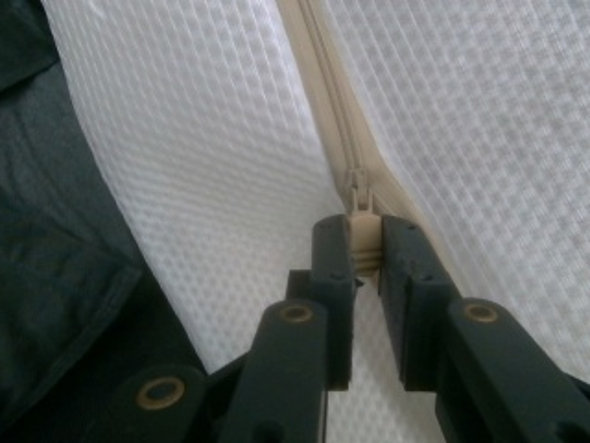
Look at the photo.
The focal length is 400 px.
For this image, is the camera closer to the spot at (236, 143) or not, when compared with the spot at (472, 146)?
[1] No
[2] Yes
[1]
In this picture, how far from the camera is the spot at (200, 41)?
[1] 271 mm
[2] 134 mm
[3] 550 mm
[2]
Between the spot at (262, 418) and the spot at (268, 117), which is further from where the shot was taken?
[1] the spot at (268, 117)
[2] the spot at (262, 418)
[1]
